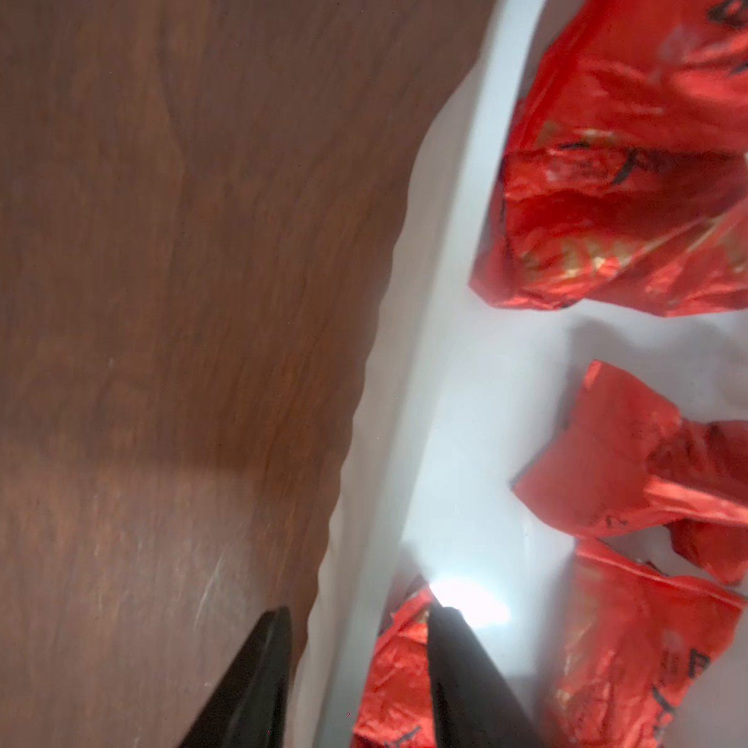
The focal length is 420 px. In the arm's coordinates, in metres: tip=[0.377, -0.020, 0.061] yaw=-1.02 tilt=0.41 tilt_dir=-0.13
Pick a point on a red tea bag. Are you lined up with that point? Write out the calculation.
Red tea bag: pixel (394, 720)
Spot straight below the gripper: (330, 518)
Gap right in the image ≈ 0.017 m
Gap up in the image ≈ -0.062 m
Image right, in the arm's axes = (cos(yaw), sin(yaw)) = (cos(-1.02), sin(-1.02)) = (0.523, -0.852)
Image up, in the arm's axes = (-sin(yaw), cos(yaw)) = (0.852, 0.523)
Move = gap right * image right + gap up * image up = 0.017 * (0.523, -0.852) + (-0.062) * (0.852, 0.523) = (-0.044, -0.047) m
Target = tip + move = (0.377, -0.020) + (-0.044, -0.047) = (0.333, -0.067) m
Distance to move = sqrt((-0.044)^2 + (-0.047)^2) = 0.064 m
Lined up (within 0.02 m)? 0.064 >= 0.02, so no
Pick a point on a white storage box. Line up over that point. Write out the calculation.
White storage box: pixel (478, 403)
Spot straight below the gripper: (330, 518)
Gap right in the image ≈ 0.050 m
Gap up in the image ≈ 0.034 m
Image right, in the arm's axes = (cos(yaw), sin(yaw)) = (cos(-1.02), sin(-1.02)) = (0.523, -0.852)
Image up, in the arm's axes = (-sin(yaw), cos(yaw)) = (0.852, 0.523)
Move = gap right * image right + gap up * image up = 0.050 * (0.523, -0.852) + 0.034 * (0.852, 0.523) = (0.055, -0.025) m
Target = tip + move = (0.377, -0.020) + (0.055, -0.025) = (0.432, -0.045) m
Distance to move = sqrt(0.055^2 + (-0.025)^2) = 0.060 m
Lined up to begin with (within 0.02 m)? 0.060 >= 0.02, so no
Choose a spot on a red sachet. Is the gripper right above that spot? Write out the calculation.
Red sachet: pixel (636, 469)
Spot straight below the gripper: (330, 518)
Gap right in the image ≈ 0.089 m
Gap up in the image ≈ 0.018 m
Image right, in the arm's axes = (cos(yaw), sin(yaw)) = (cos(-1.02), sin(-1.02)) = (0.523, -0.852)
Image up, in the arm's axes = (-sin(yaw), cos(yaw)) = (0.852, 0.523)
Move = gap right * image right + gap up * image up = 0.089 * (0.523, -0.852) + 0.018 * (0.852, 0.523) = (0.062, -0.066) m
Target = tip + move = (0.377, -0.020) + (0.062, -0.066) = (0.439, -0.086) m
Distance to move = sqrt(0.062^2 + (-0.066)^2) = 0.091 m
Lined up (within 0.02 m)? 0.091 >= 0.02, so no
